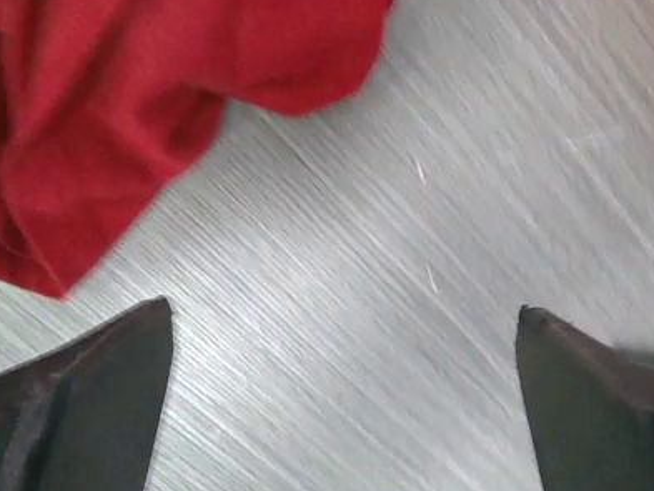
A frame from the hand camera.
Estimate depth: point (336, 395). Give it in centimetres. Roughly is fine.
29 cm
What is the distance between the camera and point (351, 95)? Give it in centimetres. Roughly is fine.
26 cm
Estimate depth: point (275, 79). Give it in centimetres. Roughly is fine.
23 cm
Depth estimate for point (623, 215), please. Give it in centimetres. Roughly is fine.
29 cm
